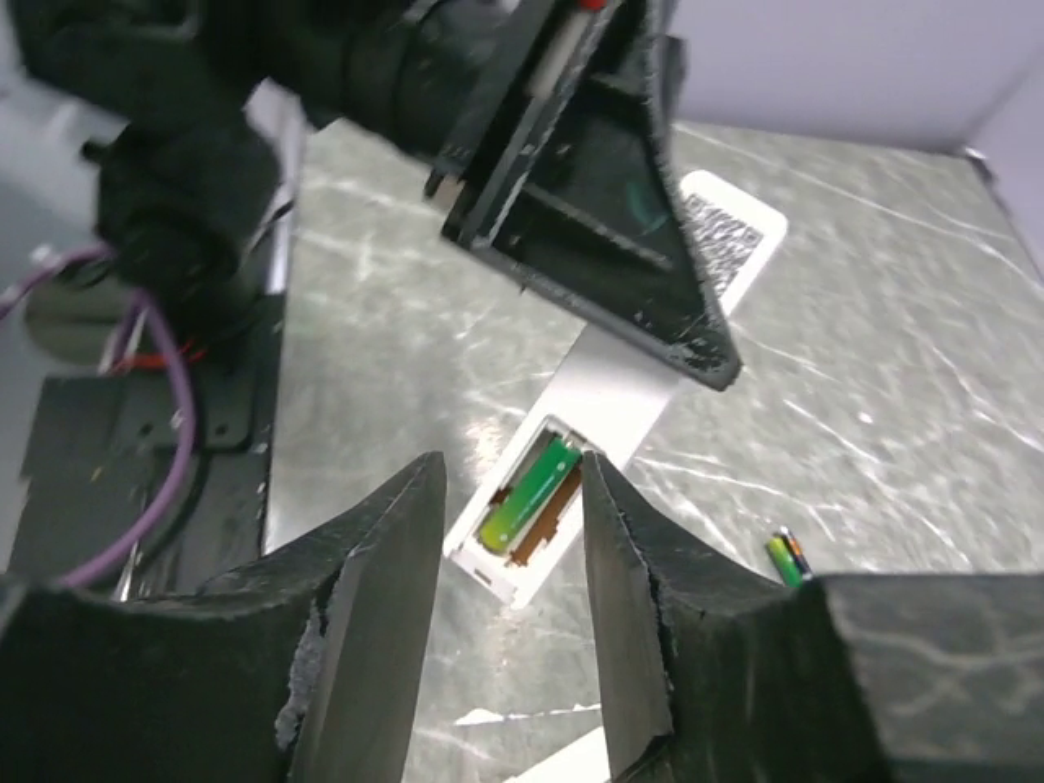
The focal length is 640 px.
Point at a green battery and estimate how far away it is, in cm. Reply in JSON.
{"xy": [560, 457], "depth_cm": 20.6}
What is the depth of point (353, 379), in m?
0.421
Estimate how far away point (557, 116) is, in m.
0.182
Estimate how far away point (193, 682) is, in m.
0.047
